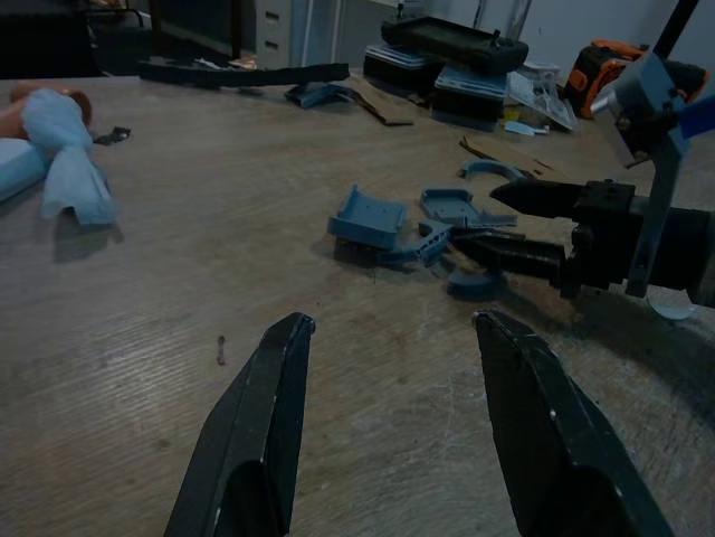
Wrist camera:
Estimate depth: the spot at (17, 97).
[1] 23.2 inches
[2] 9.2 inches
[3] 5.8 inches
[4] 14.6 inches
[4]
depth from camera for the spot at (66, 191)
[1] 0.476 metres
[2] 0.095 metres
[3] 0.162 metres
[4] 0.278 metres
[4]
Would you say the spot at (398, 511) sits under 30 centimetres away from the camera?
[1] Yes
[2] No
[1]
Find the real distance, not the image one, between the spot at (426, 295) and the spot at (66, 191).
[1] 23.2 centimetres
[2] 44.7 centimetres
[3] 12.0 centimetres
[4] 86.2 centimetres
[1]
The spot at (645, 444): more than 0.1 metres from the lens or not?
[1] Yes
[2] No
[1]
